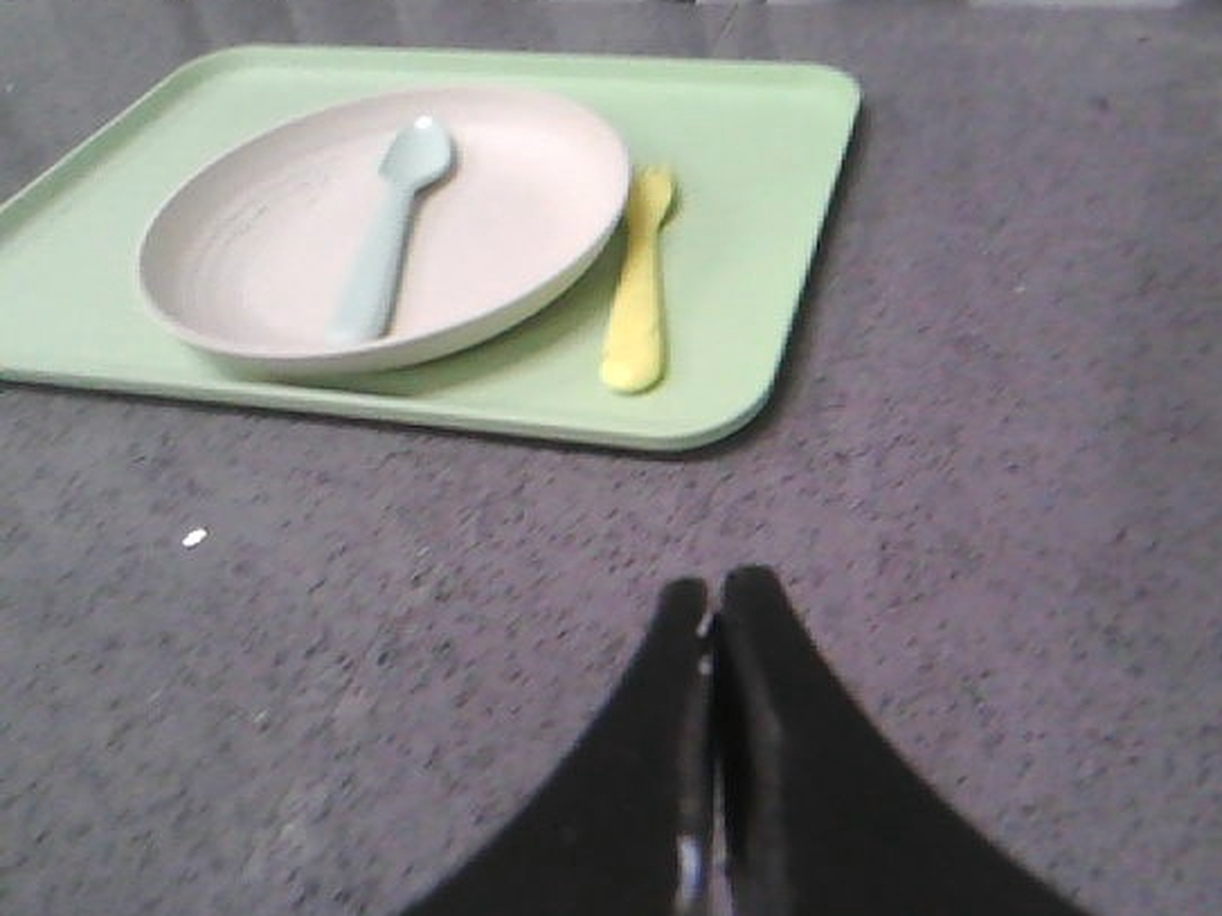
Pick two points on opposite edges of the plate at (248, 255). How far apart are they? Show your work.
Physical span ≈ 19.2 cm
Edges: (144, 292), (629, 170)
Span in the image = sqrt((629 - 144)^2 + (292 - 170)^2) = 500 px
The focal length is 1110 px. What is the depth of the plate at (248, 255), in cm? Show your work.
Distance from the camera = focal length * physical span / span in the image = 1110 * 19.2 / 500 = 42.6 cm
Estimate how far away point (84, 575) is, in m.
0.349
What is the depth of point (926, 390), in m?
0.384
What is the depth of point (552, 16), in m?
0.667
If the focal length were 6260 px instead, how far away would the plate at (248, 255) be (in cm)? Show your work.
Distance from the camera = focal length * physical span / span in the image = 6260 * 19.2 / 500 = 240.4 cm
